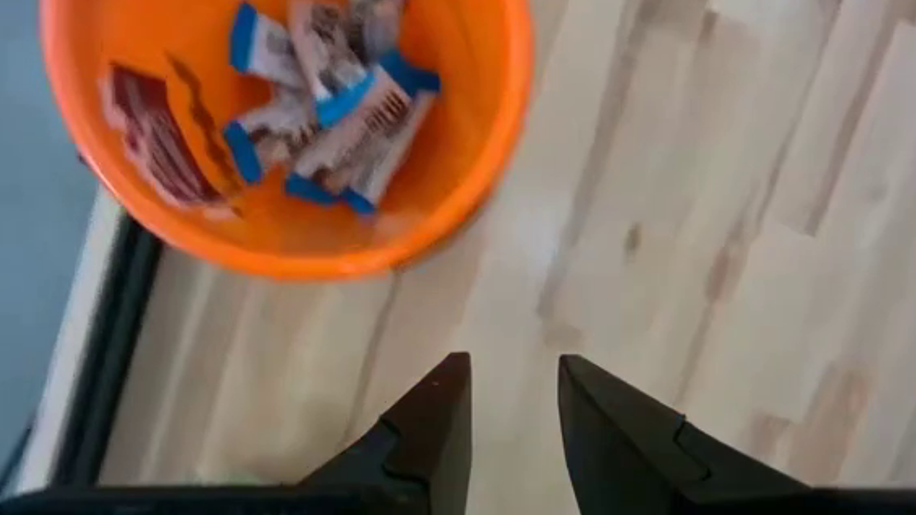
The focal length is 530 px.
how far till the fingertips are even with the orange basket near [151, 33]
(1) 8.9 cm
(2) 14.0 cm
(2)

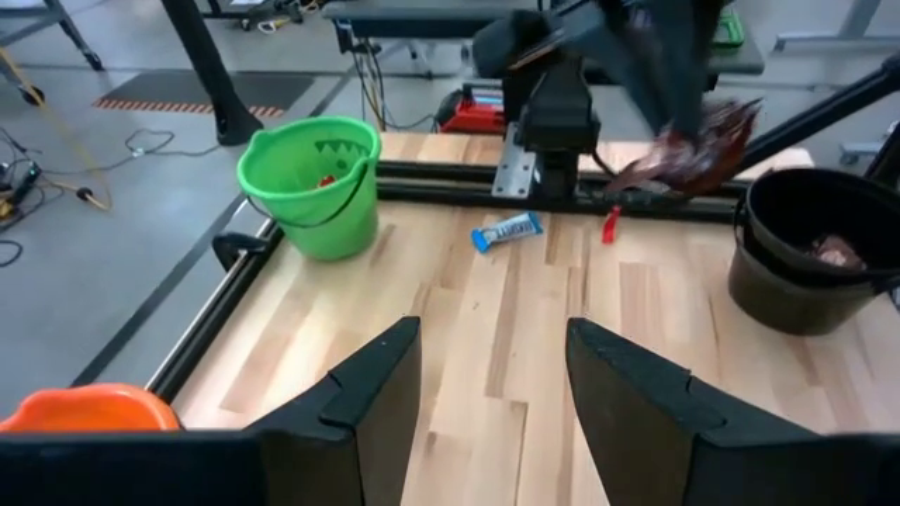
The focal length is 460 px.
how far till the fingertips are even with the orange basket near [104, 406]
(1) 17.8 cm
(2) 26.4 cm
(1)

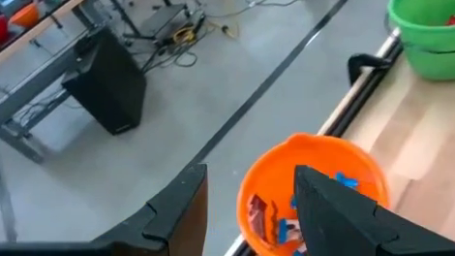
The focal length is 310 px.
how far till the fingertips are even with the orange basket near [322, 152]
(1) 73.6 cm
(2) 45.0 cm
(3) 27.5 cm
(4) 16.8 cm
(3)

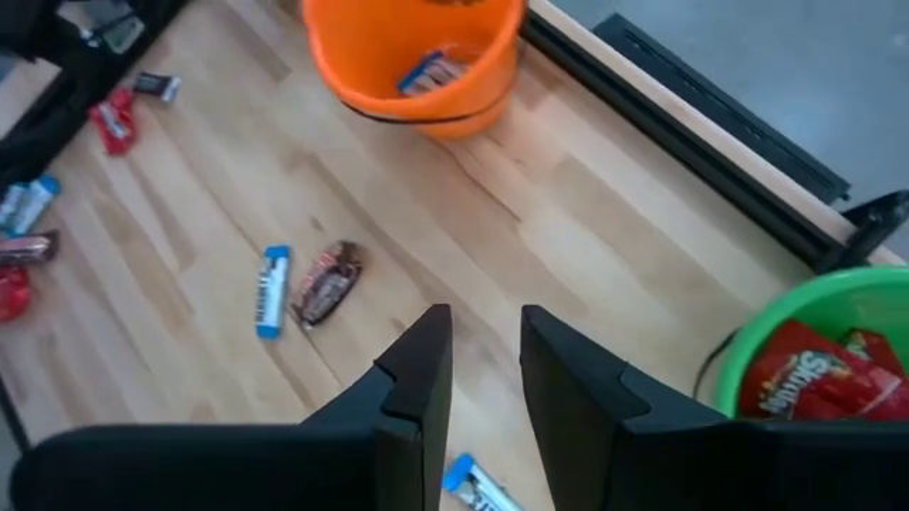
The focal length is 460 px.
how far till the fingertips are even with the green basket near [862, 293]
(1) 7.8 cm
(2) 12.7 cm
(2)

